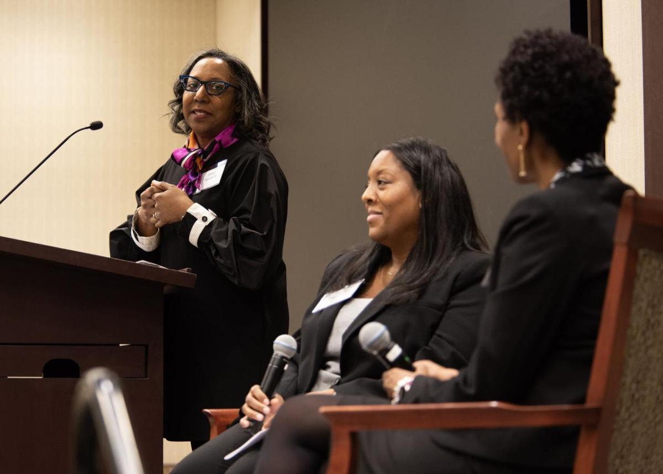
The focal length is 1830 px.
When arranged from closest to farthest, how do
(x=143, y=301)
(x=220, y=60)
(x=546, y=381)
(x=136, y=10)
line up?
(x=546, y=381), (x=143, y=301), (x=220, y=60), (x=136, y=10)

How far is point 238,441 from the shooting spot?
474 centimetres

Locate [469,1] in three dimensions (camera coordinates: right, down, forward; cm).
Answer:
(53, -90, 695)

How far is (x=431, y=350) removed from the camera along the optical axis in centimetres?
430

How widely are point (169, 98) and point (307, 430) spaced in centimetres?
832

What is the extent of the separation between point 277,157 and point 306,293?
107cm

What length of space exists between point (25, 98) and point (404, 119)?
13.3 feet

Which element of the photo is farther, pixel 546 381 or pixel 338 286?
pixel 338 286

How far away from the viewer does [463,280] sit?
4.46 metres

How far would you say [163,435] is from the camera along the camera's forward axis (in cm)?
572

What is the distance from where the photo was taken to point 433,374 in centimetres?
367

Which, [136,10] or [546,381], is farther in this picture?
[136,10]

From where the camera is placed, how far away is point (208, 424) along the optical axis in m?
6.16

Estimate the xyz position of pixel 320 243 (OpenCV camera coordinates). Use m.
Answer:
(-0.06, 0.03, 9.32)

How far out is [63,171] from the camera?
445 inches

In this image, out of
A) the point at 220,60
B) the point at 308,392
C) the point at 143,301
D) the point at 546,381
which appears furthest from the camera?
the point at 220,60

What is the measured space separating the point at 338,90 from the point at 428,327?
472 centimetres

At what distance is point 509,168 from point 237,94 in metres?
3.50

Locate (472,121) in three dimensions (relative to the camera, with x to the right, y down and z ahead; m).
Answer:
(0.53, -0.43, 6.86)

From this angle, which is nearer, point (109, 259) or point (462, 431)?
point (462, 431)

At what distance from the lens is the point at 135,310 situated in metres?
5.60

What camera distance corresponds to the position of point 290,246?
10.00 m

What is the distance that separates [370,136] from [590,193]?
526 centimetres
